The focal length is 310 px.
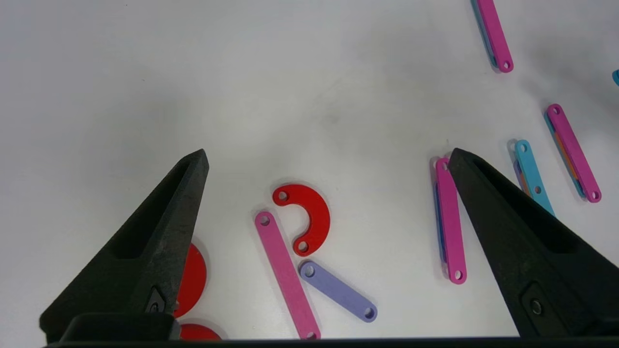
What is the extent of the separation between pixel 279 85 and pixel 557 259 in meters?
0.276

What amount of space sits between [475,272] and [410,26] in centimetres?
28.5

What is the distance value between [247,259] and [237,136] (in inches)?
4.52

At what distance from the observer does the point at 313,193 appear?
0.987ft

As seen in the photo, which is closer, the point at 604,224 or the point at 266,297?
the point at 266,297

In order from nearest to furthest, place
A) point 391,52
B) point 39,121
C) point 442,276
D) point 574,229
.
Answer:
point 39,121 < point 442,276 < point 391,52 < point 574,229

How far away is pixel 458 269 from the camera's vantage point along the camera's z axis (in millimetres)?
318

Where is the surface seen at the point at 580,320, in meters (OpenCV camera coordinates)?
(0.058, 0.032, 0.066)

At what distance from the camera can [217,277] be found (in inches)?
10.82

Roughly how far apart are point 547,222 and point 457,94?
1.029ft

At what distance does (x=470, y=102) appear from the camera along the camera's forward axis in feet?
1.189

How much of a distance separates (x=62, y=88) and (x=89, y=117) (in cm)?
3.4

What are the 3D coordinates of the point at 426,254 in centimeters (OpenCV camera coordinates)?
(12.5, 8.6, 32.3)

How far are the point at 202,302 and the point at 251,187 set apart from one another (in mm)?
109

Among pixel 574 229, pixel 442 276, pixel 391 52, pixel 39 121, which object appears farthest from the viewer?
pixel 574 229

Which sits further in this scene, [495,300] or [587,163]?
[587,163]

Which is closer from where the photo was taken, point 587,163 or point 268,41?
point 268,41

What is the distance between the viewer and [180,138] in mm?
285

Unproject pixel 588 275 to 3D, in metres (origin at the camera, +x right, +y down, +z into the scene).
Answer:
(0.064, 0.024, 0.070)

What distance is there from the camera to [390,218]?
0.320 meters

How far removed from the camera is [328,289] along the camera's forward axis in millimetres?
291

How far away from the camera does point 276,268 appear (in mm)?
281

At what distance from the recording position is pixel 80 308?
0.063 meters
